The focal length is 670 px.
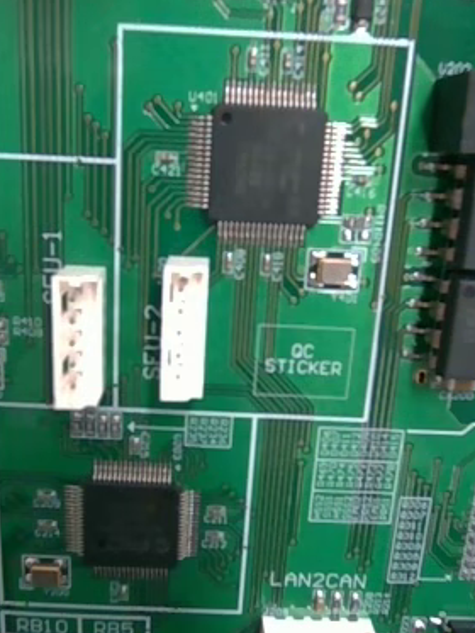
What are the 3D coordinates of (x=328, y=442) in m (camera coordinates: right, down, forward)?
(0.009, 0.012, 0.064)

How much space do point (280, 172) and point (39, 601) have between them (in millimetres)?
50

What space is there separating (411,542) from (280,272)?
1.24 inches

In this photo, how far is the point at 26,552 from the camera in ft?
0.218

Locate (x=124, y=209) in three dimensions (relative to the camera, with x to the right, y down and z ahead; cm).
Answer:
(-1.0, -0.9, 5.8)

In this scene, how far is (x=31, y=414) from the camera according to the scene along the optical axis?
6.2 centimetres

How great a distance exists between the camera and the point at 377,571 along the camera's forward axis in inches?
2.70

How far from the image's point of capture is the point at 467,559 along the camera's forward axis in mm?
69

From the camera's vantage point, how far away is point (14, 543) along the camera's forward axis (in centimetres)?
6.6

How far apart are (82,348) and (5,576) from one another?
28 mm

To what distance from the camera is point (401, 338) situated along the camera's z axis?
61 mm

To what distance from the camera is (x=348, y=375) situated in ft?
0.205

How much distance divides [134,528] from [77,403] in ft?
0.051

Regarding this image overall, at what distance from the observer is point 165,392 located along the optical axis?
0.061 m

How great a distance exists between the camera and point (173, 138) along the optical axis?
0.056 metres

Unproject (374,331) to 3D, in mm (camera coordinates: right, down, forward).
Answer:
(12, 1, 61)

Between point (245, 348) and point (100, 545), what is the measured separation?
26mm
